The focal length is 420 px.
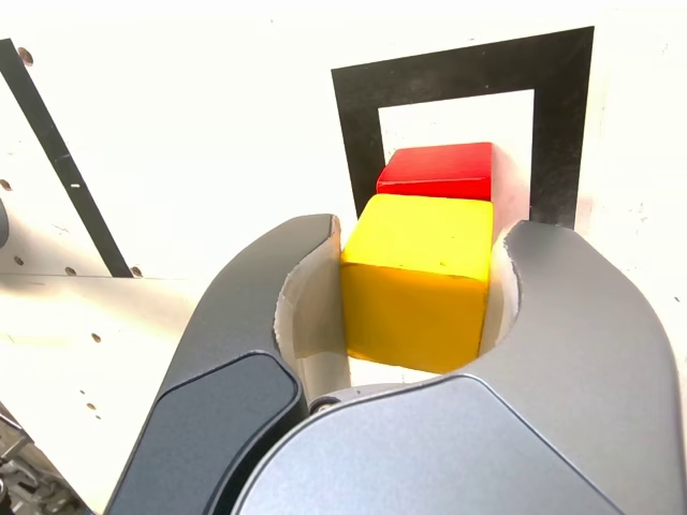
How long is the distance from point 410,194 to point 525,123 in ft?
0.189

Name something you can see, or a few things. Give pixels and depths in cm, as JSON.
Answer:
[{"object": "red cube", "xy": [440, 172], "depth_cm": 15.3}, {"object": "yellow cube", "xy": [420, 279], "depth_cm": 10.7}]

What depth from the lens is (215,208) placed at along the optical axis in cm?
23.5

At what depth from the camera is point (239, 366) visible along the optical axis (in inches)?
2.86

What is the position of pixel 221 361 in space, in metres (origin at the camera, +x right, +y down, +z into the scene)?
(-0.021, 0.018, 0.074)

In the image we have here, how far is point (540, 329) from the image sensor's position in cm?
6.9

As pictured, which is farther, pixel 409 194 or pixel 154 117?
pixel 154 117

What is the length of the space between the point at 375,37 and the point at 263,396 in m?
0.149

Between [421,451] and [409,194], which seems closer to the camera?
[421,451]

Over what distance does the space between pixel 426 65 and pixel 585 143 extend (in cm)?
6.9

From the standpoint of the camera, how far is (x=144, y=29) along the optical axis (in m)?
0.192

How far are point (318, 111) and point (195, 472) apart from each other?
0.161 metres

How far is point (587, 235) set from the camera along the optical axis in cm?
18.0

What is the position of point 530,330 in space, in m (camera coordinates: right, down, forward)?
(0.032, 0.012, 0.069)

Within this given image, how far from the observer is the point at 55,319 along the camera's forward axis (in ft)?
1.148

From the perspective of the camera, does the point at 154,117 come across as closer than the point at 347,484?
No

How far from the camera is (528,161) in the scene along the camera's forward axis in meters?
0.172

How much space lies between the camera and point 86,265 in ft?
0.980
